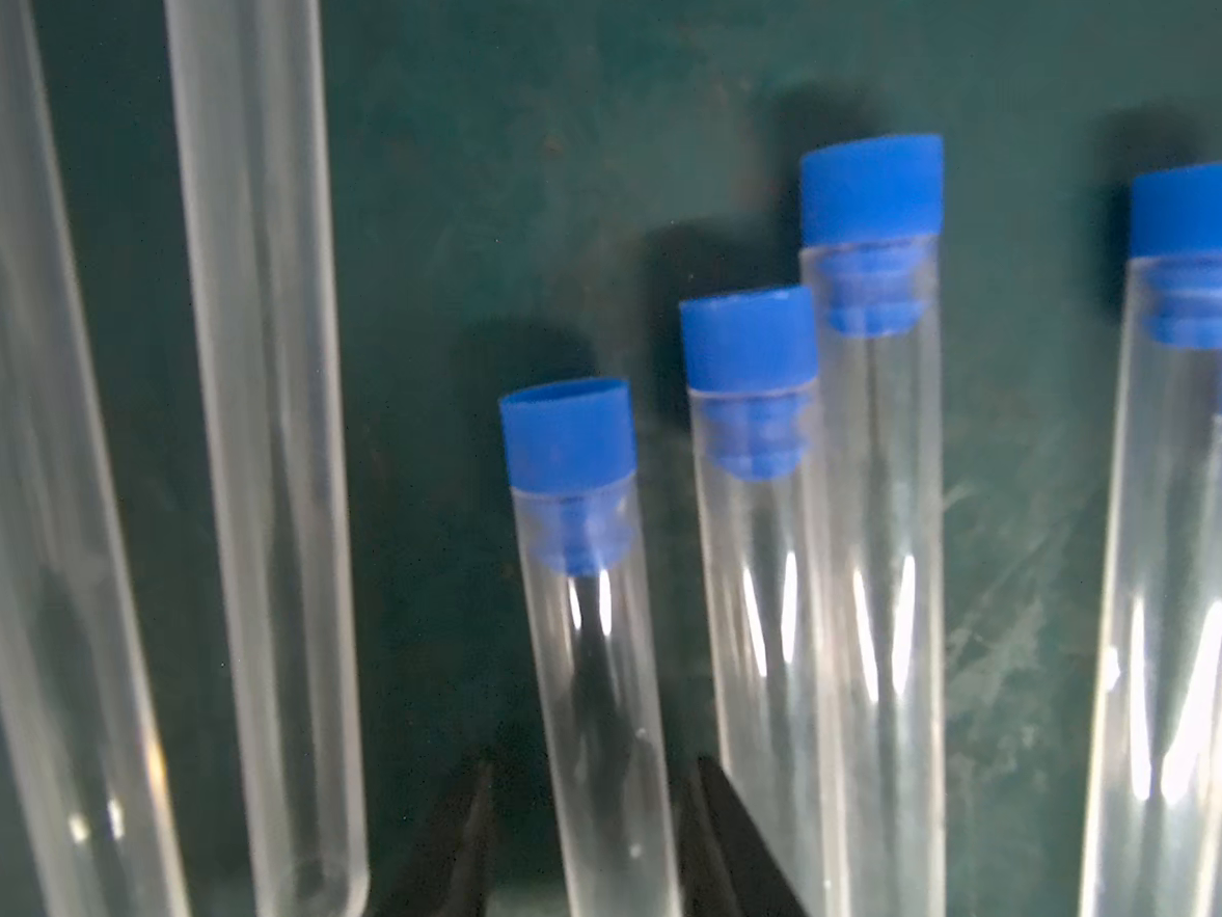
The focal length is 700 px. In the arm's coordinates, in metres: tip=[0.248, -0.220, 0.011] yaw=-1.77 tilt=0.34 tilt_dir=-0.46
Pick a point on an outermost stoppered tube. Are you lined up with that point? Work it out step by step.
Outermost stoppered tube: at (587, 635)
Spot straight below the gripper: (588, 814)
Error right in the picture ≈ 0.000 m
Error up in the picture ≈ 0.026 m
Picture right, in the arm's axes = (cos(yaw), sin(yaw)) = (cos(-1.77), sin(-1.77)) = (-0.198, -0.980)
Picture up, in the arm's axes = (-sin(yaw), cos(yaw)) = (0.980, -0.198)
Move = error right * picture right + error up * picture up = 0.000 * (-0.198, -0.980) + 0.026 * (0.980, -0.198) = (0.025, -0.005) m
Goal = tip + move = (0.248, -0.220) + (0.025, -0.005) = (0.273, -0.225) m
Distance to move = sqrt(0.025^2 + (-0.005)^2) = 0.025 m
Lined up (within 0.02 m)? 0.025 >= 0.02, so no
